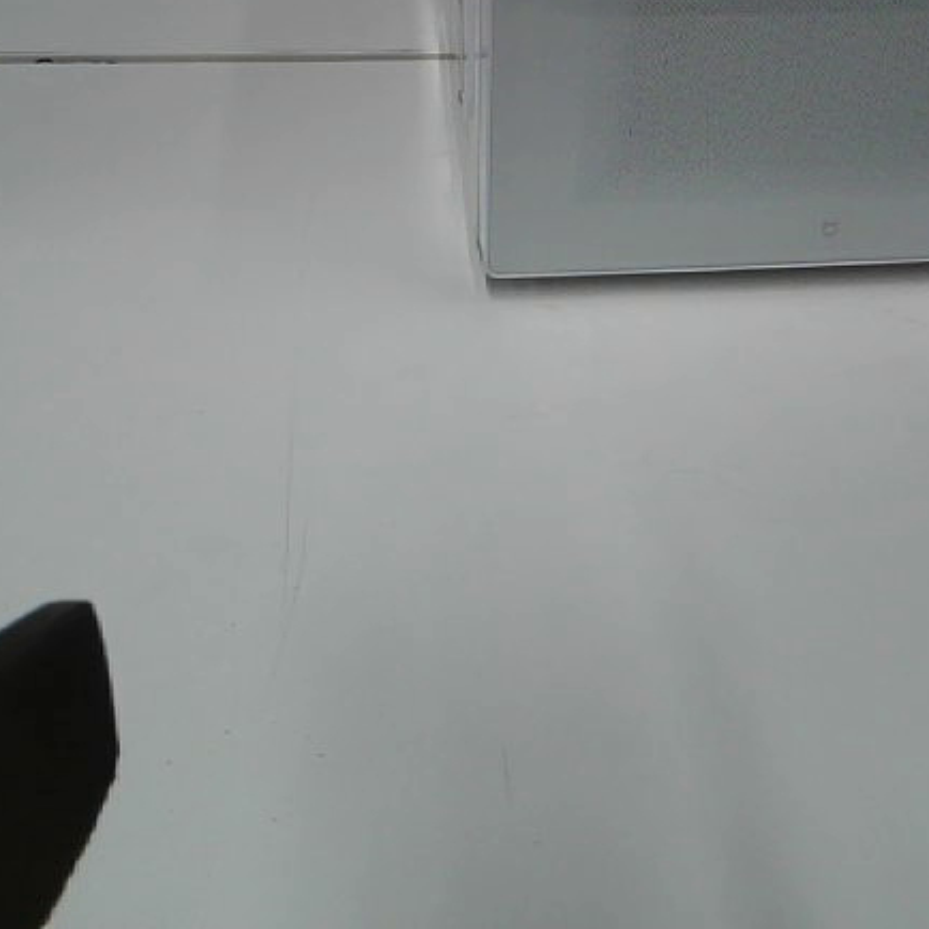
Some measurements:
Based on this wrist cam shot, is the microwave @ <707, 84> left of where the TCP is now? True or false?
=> False.
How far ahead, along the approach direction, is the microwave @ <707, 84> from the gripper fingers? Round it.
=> 39 cm.
